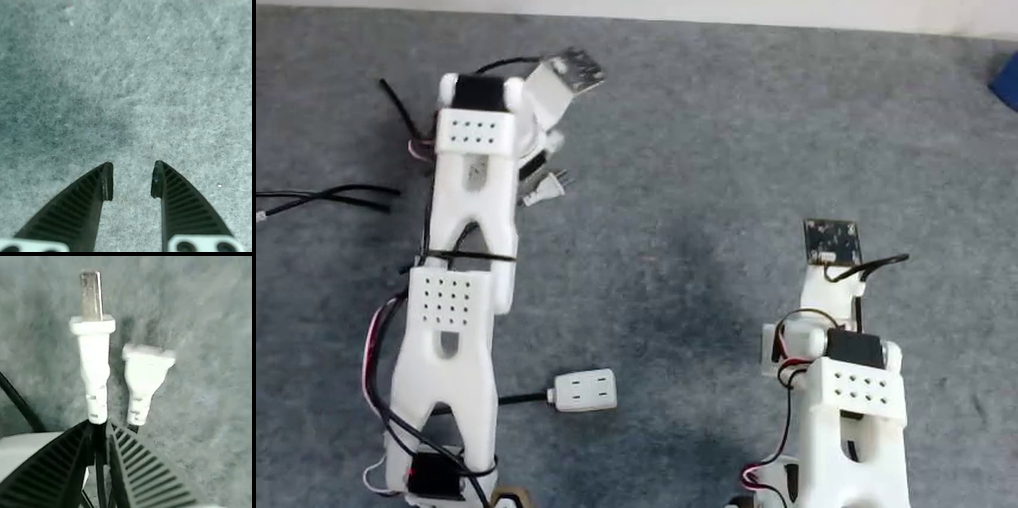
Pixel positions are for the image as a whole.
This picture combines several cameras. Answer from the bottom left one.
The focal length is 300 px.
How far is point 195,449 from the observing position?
15.7 cm

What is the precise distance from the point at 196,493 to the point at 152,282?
93 mm

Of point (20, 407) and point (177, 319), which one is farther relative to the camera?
point (20, 407)

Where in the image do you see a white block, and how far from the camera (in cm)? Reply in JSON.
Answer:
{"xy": [16, 454], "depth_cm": 14.7}

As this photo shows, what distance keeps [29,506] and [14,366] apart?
9.4 cm

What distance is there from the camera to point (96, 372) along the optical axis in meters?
0.11

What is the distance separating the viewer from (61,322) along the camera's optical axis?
14.8 cm

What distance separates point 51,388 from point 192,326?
0.08 meters

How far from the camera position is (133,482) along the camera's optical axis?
0.296 feet

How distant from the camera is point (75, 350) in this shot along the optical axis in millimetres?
151

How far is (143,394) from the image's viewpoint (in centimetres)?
14.4

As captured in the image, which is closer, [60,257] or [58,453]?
[58,453]

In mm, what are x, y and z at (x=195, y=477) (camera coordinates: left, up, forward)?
(-37, -51, 162)

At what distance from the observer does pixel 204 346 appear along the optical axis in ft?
0.47

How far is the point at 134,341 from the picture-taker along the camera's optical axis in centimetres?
14.6

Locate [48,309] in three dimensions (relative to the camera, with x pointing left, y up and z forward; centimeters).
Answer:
(3.8, 3.6, 14.7)

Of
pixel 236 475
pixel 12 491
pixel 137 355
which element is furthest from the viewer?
pixel 236 475

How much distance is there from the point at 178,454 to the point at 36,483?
9.0 cm
